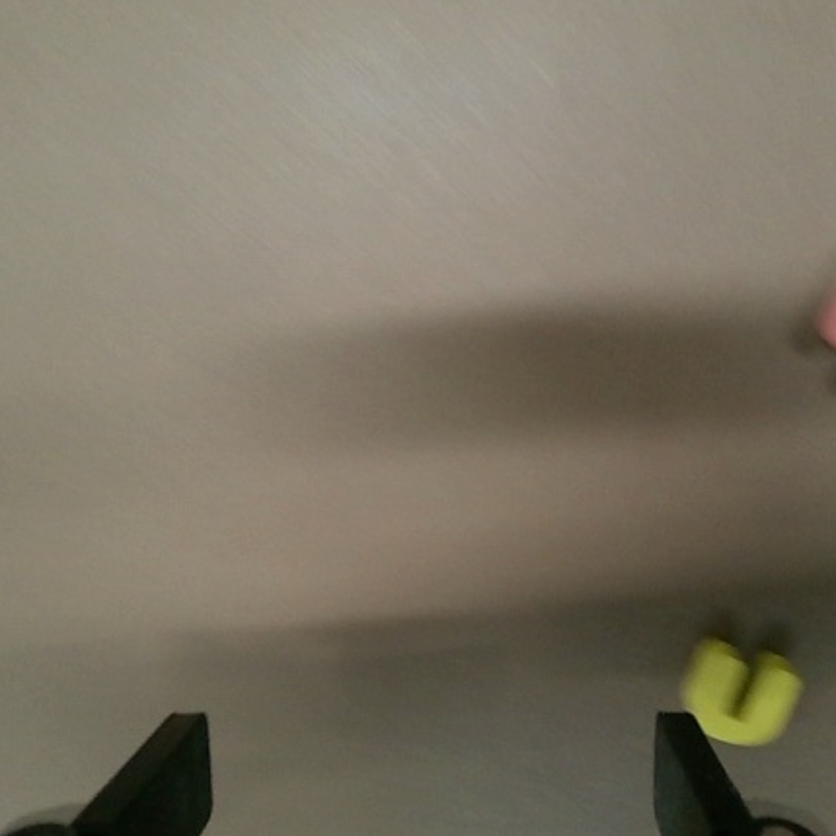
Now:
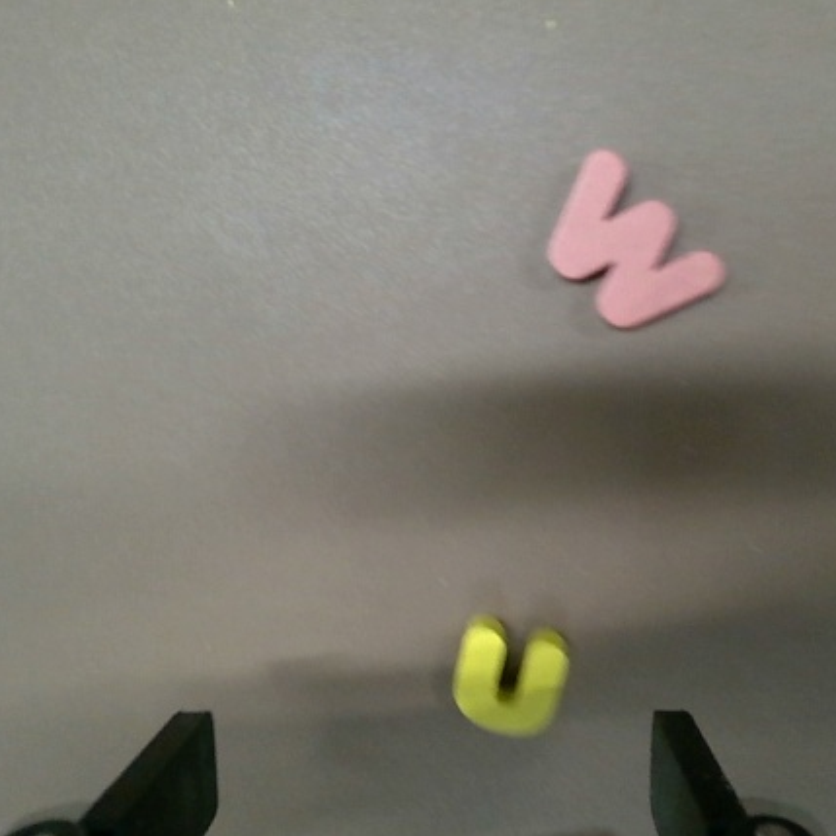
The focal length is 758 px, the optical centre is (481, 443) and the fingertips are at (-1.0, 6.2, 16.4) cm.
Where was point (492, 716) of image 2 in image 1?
[718, 725]
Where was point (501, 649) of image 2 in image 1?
[738, 672]
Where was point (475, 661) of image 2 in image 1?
[707, 679]
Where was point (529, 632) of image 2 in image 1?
[757, 656]
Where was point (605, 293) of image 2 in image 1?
out of view
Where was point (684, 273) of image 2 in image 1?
out of view
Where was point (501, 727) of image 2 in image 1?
[727, 736]
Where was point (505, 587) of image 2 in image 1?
[740, 615]
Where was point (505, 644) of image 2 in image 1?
[742, 667]
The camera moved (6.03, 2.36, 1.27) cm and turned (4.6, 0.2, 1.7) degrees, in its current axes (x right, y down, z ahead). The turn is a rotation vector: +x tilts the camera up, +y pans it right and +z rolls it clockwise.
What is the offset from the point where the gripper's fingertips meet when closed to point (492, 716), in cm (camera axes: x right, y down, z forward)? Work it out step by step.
Match in image 1: (718, 725)
Lens distortion: small
With the camera's turn undone = (718, 725) rotated by (-4.6, -0.2, -1.7) degrees = (732, 789)
Parallax in x = 732 - 492 = 240 px
Pixels from centre = 732 - 481 = 251 px
Depth = (focal length · move right - pixels from centre · move ahead) / parallax = (758 · 6.03 - 251 · 1.27) / 240 = (4570.74 - 318.77) / 240 = 4251.97 / 240 = 17.7 cm
Right of the camera = (x - centre x) · depth / focal length = (492 - 481) · 17.7 / 758 = 0.3 cm
Down from the camera = (y - centre y) · depth / focal length = (716 - 443) · 17.7 / 758 = 6.4 cm
Offset = (right, down, depth) - fingertips = (0.3, 6.4, 17.7) - (-1.0, 6.2, 16.4) = (1.3, 0.2, 1.3) cm
Is that point where the fingertips would close? maybe
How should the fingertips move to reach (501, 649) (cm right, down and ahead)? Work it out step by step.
Match in image 1: (738, 672)
Lens distortion: small
With the camera's turn undone = (738, 672) rotated by (-4.6, -0.2, -1.7) degrees = (750, 732)
Parallax in x = 750 - 501 = 249 px
Pixels from centre = 750 - 481 = 269 px
Depth = (focal length · move right - pixels from centre · move ahead) / parallax = (758 · 6.03 - 269 · 1.27) / 249 = (4570.74 - 341.63) / 249 = 4229.11 / 249 = 17.0 cm
Right of the camera = (x - centre x) · depth / focal length = (501 - 481) · 17.0 / 758 = 0.4 cm
Down from the camera = (y - centre y) · depth / focal length = (649 - 443) · 17.0 / 758 = 4.6 cm
Offset = (right, down, depth) - fingertips = (0.4, 4.6, 17.0) - (-1.0, 6.2, 16.4) = (1.4, -1.6, 0.6) cm
Is that point where the fingertips would close? maybe
